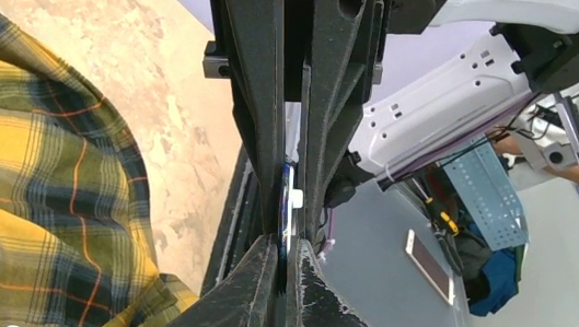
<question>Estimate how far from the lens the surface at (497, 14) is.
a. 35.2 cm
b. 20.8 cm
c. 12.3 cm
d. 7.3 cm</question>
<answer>a.</answer>
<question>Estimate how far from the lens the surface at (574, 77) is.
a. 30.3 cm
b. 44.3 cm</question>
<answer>b.</answer>
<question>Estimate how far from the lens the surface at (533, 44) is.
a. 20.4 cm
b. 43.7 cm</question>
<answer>b.</answer>
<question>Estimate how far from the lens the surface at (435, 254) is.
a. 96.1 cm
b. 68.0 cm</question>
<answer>a.</answer>
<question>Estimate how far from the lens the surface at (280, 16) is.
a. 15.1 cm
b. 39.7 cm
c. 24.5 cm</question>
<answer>a.</answer>
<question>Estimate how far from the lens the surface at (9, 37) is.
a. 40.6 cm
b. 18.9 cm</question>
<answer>a.</answer>
